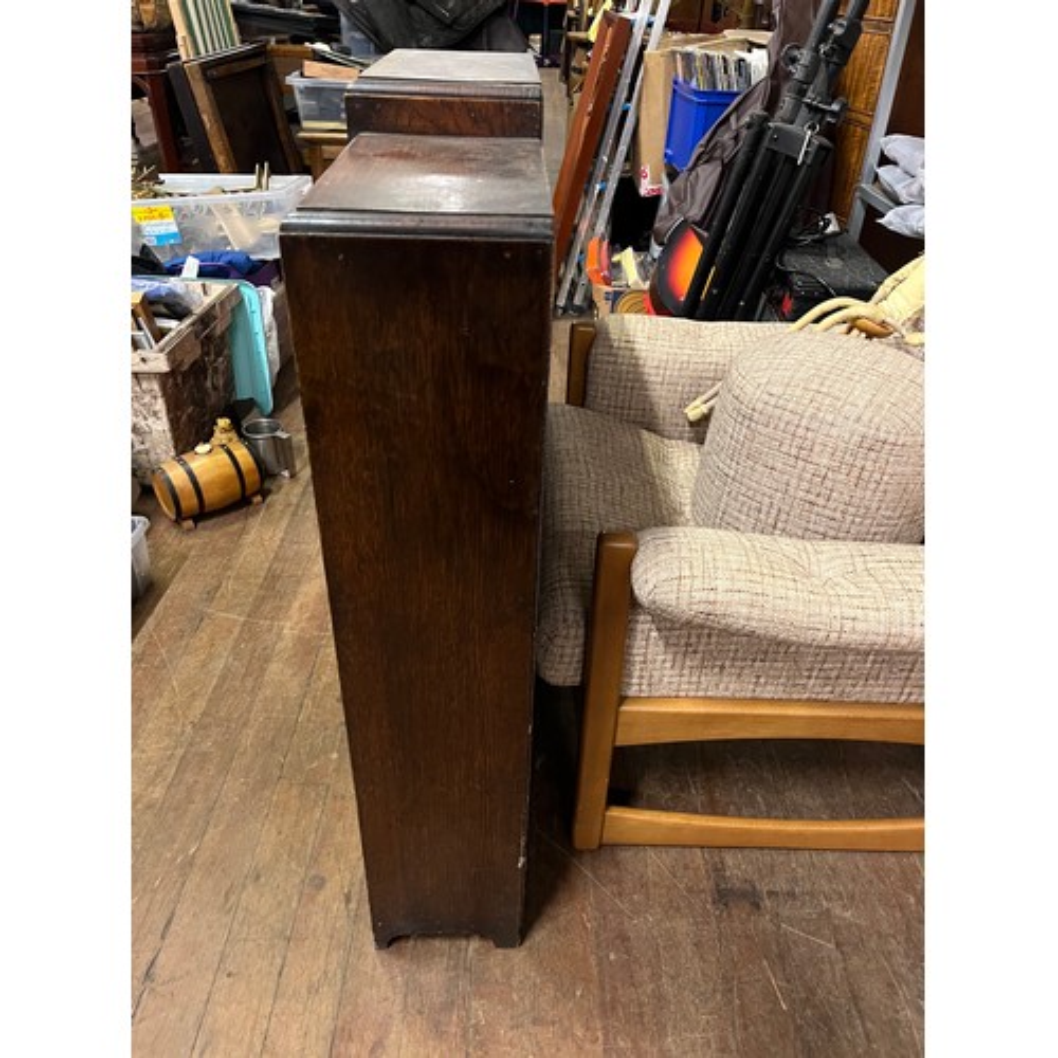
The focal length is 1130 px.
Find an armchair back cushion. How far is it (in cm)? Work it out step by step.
Location: (817, 443)
Edge pixels: (699, 464), (923, 422)
Size in pixels = √((923 − 699)² + (464 − 422)²) = 228 px
True size ≈ 31.1 cm
Depth = focal length × true size / size in pixels = 1130 × 31.1 / 228 = 154.1 cm
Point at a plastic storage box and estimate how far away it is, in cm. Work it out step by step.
Location: (216, 214)
Edge pixels: (132, 225), (299, 202)
Size in pixels = √((299 − 132)² + (225 − 202)²) = 169 px
True size ≈ 45.5 cm
Depth = focal length × true size / size in pixels = 1130 × 45.5 / 169 = 304.2 cm
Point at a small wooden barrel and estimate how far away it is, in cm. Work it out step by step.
Location: (206, 481)
Edge pixels: (155, 494), (257, 464)
Size in pixels = √((257 − 155)² + (494 − 464)²) = 106 px
True size ≈ 22.4 cm
Depth = focal length × true size / size in pixels = 1130 × 22.4 / 106 = 238.8 cm
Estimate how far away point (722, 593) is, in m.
1.444
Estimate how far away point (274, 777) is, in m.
1.882
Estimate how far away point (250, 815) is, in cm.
182.2
